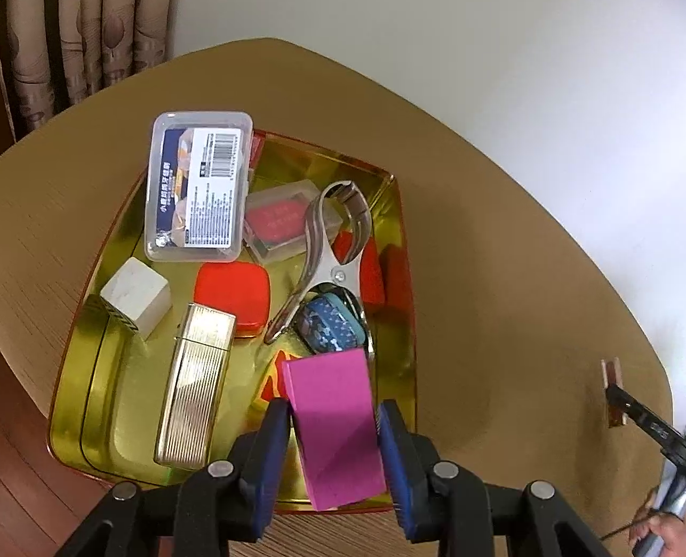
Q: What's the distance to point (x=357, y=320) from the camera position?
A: 19.8 cm
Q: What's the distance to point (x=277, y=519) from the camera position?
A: 14.6 cm
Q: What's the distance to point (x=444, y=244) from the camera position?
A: 31.6 cm
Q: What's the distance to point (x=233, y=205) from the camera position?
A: 18.0 cm
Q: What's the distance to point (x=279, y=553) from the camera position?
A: 13.5 cm
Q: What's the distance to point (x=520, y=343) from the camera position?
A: 28.8 cm
